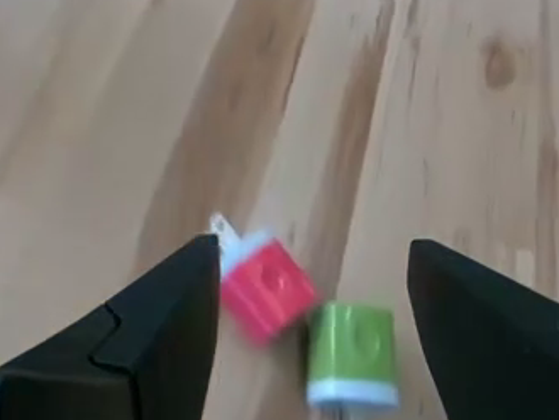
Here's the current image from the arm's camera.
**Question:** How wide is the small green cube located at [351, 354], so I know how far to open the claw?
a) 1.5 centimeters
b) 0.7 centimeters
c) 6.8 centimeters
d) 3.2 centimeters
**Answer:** d) 3.2 centimeters

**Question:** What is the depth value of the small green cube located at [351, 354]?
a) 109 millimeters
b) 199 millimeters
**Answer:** b) 199 millimeters

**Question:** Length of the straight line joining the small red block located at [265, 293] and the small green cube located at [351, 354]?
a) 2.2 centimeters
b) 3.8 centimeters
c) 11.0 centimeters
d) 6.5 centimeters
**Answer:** b) 3.8 centimeters

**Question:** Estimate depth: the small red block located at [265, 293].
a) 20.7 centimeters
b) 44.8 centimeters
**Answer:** a) 20.7 centimeters

